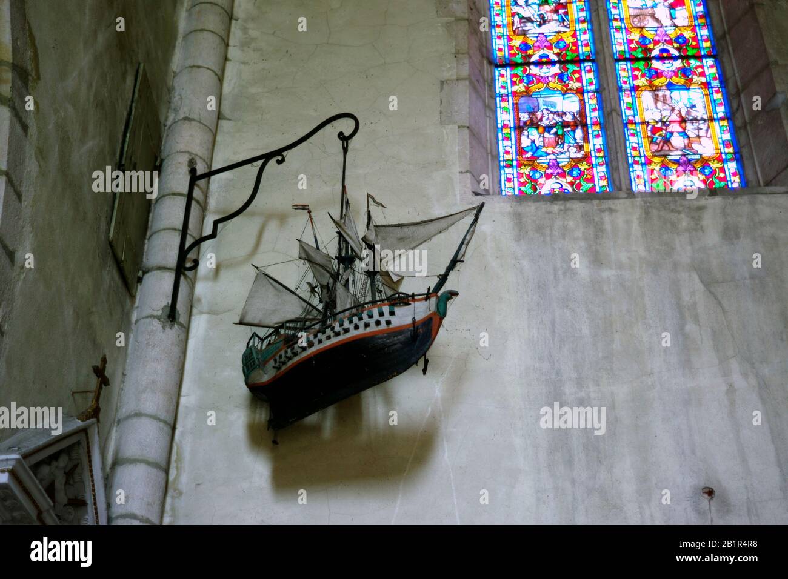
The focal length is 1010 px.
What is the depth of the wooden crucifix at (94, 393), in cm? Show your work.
Edges: (103, 354), (85, 421)
Physical size ≈ 30.7 cm
Size in the image = √((103 - 85)² + (421 - 354)²) = 69 px
Depth = focal length × physical size / size in the image = 1010 × 30.7 / 69 = 449.4 cm
